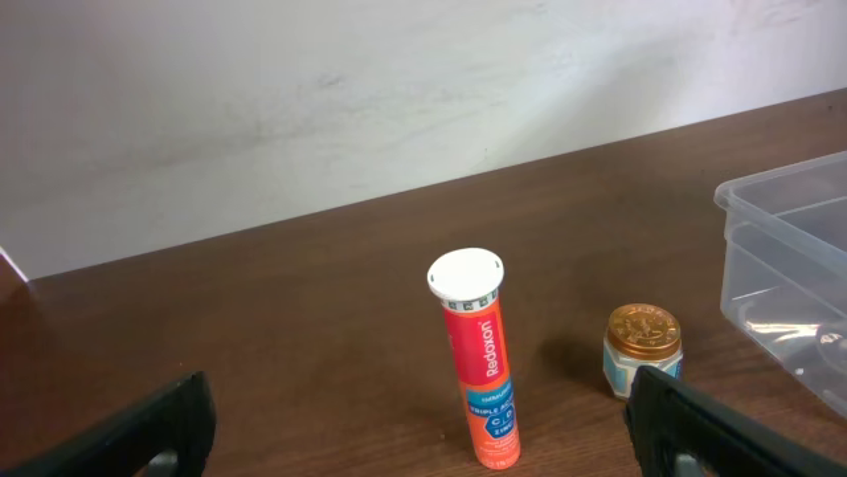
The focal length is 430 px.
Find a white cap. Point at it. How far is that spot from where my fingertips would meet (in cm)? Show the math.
Where the fingertips would meet: at (421, 391), depth ≈ 9.5 cm
White cap: at (466, 273), depth ≈ 18.2 cm
Forward = object depth − fingertip depth = 18.2 − 9.5 = 8.7 cm
Right of the fingertips ≈ 1.8 cm
Down from the fingertips ≈ -1.9 cm
Straight-line distance = √(forward² + right² + down²) = √(8.7² + 1.8² + (-1.9)²) = 9.1 cm
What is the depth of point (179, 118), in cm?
54.4
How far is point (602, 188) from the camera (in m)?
0.515
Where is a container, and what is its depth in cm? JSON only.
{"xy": [784, 296], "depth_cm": 25.4}
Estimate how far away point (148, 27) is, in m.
0.494
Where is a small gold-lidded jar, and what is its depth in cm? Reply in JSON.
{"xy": [642, 342], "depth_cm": 24.0}
